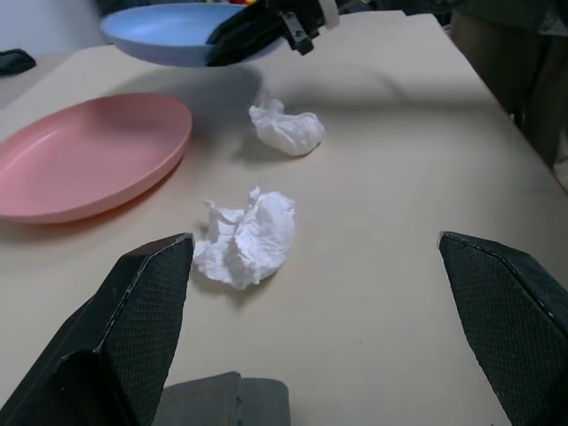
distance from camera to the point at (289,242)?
About 0.214 metres.

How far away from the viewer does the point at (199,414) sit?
About 0.134 metres.

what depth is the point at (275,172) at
About 0.290 metres.

